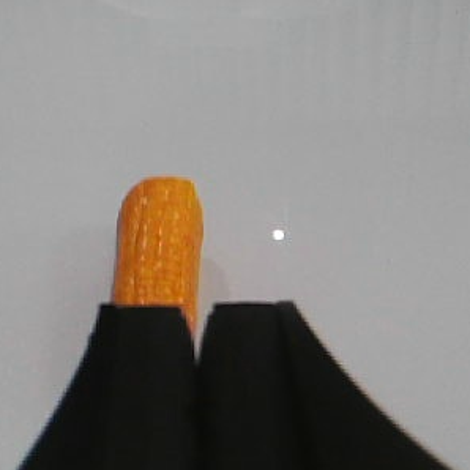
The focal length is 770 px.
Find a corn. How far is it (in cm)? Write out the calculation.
Pixel: (161, 229)
Edge pixels: (117, 249), (198, 256)
Size in the image = √((198 − 117)² + (256 − 249)²) = 81 px
Actual size ≈ 3.9 cm
Depth = focal length × actual size ÷ size in the image = 770 × 3.9 ÷ 81 = 37.1 cm
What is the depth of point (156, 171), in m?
0.50
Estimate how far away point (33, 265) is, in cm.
42.0
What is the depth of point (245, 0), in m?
0.78
